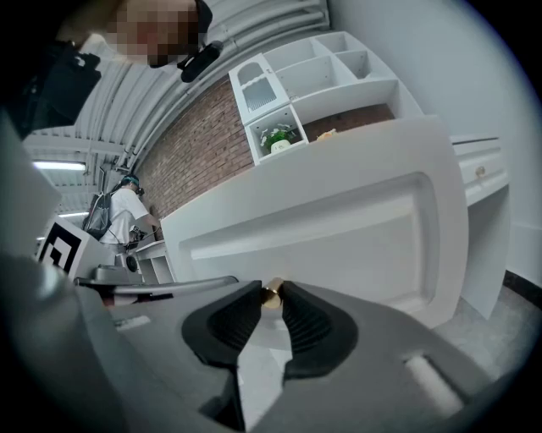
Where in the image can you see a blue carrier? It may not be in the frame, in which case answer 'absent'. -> absent
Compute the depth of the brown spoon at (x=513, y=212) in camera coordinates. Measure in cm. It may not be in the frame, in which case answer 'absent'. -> absent
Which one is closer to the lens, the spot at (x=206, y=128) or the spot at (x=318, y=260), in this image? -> The spot at (x=318, y=260)
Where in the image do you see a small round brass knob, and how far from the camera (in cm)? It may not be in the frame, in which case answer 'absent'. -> (x=271, y=295), 9.3 cm
